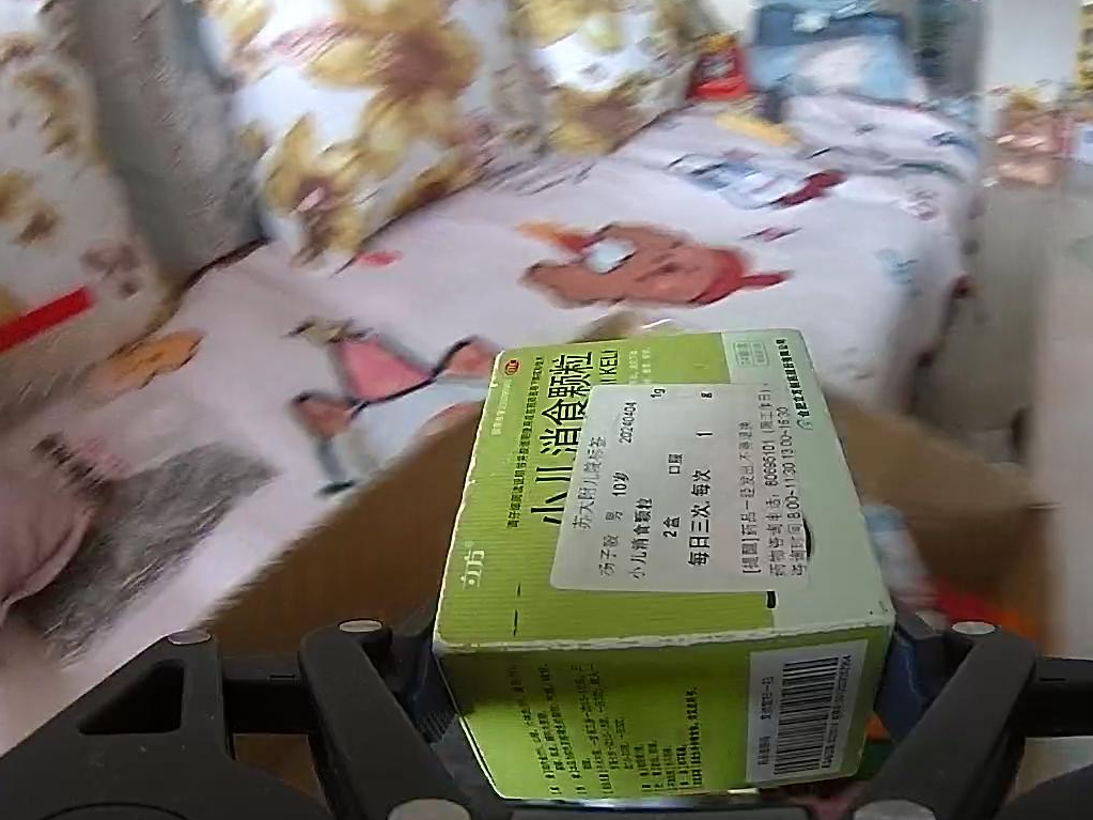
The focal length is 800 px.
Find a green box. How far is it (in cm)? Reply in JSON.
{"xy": [666, 608], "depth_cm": 10.2}
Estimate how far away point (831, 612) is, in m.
0.099
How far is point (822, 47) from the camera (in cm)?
156.0
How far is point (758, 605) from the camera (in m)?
0.101
